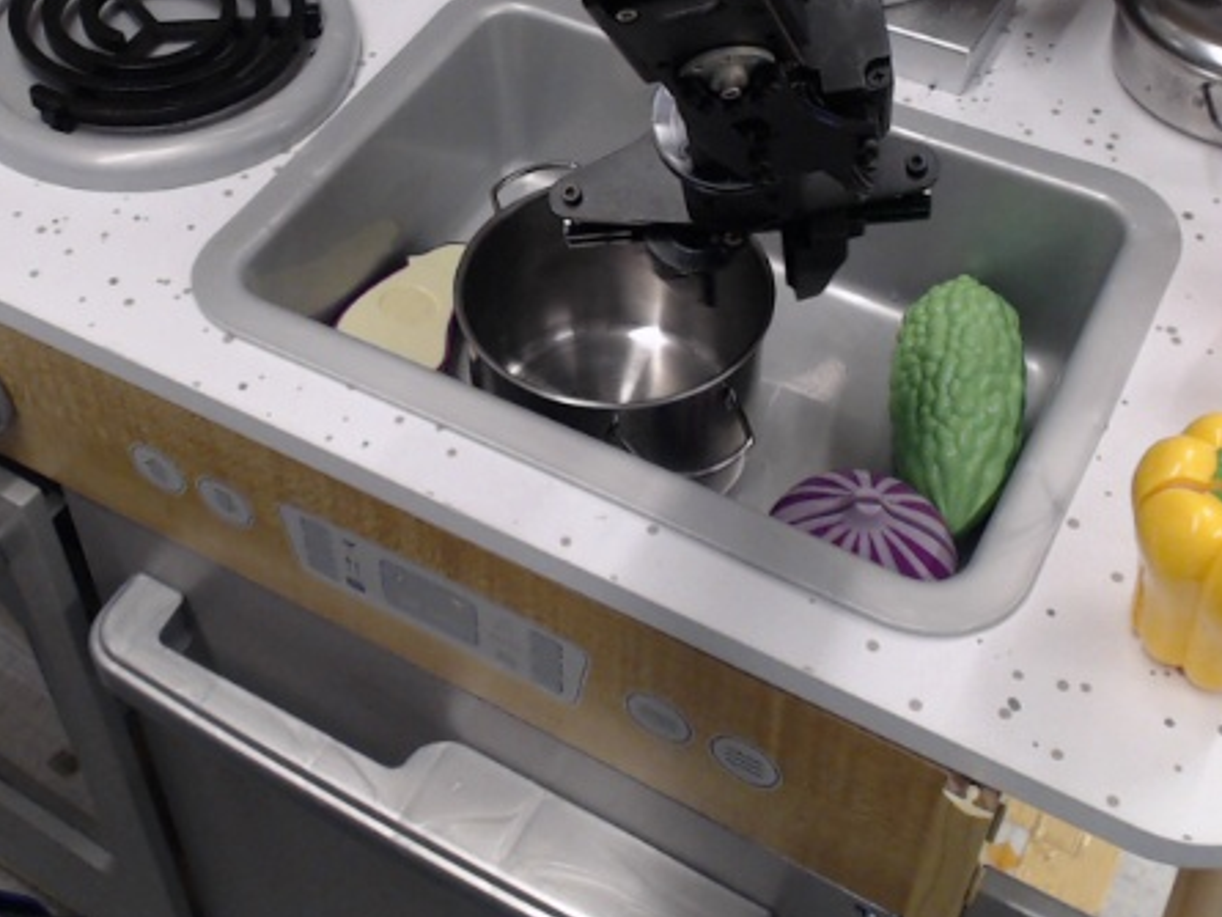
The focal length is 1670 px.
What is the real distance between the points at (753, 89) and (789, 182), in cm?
8.3
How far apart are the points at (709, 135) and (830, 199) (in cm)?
9.1
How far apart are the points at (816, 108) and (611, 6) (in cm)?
6.6
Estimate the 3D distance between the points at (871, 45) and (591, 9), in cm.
8.5
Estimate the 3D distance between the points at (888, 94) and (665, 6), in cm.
7.7
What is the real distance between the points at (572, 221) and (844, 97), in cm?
12.1
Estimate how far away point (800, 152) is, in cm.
37.8
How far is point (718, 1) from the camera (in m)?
0.317
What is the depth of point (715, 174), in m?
0.404
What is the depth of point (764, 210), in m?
0.444
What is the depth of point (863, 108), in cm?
37.6
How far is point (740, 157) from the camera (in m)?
0.378
